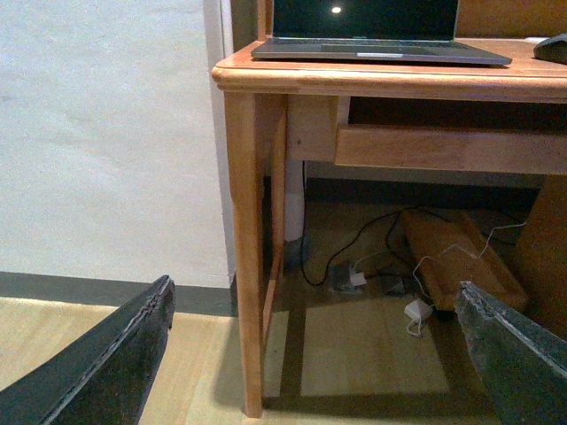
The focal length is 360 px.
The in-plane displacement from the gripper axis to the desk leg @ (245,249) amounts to 6 cm to the left and 23 cm down.
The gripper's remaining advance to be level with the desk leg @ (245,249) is 35 cm.
